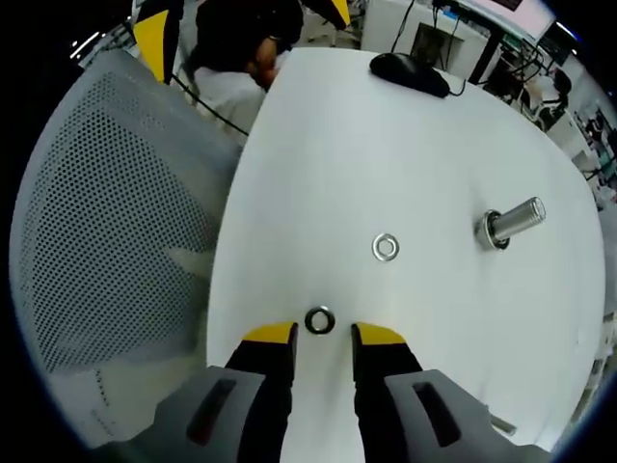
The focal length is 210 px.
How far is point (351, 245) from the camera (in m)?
0.136
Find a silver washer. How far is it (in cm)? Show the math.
Position in the image: (384, 236)
Opposite edges: (385, 233), (385, 260)
Apparent span = 260 - 233 = 27 px
Actual span ≈ 1.9 cm
Distance = focal length * actual span / apparent span = 210 * 1.9 / 27 = 14.8 cm
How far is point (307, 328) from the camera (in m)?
0.121
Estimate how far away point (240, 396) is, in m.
0.046
